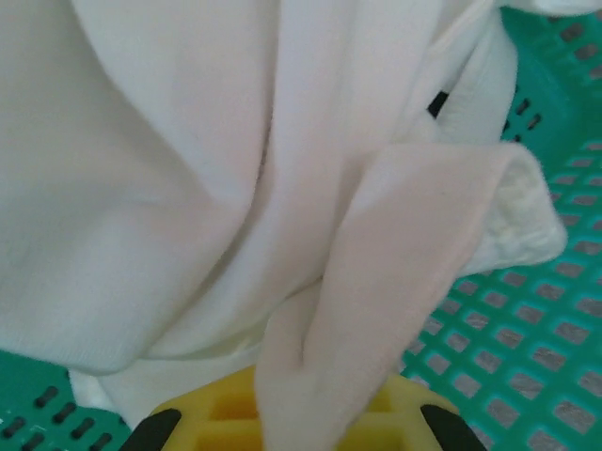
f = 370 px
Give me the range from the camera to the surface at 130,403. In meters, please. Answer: 0.119 meters
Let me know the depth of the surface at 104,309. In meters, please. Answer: 0.097 meters
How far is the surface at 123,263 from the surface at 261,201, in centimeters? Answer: 4.0 centimeters
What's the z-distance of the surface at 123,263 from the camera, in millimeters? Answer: 98 millimeters
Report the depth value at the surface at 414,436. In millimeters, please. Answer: 55 millimeters
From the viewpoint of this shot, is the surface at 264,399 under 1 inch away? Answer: no
